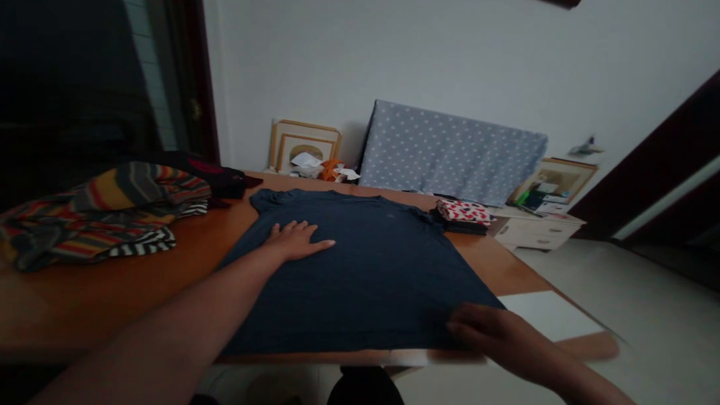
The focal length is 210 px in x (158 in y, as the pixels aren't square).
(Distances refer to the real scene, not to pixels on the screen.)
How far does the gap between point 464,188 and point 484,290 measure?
139.1 cm

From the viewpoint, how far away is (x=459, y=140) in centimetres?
144.0

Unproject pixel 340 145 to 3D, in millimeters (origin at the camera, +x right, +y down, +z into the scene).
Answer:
(-154, -574, 1578)

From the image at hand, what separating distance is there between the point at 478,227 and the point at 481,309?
465mm

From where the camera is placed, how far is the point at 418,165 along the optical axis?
151.0 centimetres

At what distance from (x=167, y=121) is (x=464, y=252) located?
1.750 metres

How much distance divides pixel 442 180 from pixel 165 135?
6.226 ft

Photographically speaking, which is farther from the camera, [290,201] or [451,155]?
[451,155]

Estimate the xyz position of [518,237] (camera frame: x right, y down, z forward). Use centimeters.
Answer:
(138.8, 40.9, 188.6)

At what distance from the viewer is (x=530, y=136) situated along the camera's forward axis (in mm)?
1483

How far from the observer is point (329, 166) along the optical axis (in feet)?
4.893

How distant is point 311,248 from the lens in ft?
1.457

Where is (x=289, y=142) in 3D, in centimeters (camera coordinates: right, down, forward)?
(-52.0, -58.9, 151.8)

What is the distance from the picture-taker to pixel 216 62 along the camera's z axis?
1.132 meters

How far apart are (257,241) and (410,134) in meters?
1.283

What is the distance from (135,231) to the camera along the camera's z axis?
37.9 cm

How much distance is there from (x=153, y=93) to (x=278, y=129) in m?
0.665

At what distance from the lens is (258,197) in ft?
2.210

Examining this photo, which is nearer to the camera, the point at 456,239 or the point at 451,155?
the point at 456,239

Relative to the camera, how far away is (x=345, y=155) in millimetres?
1545
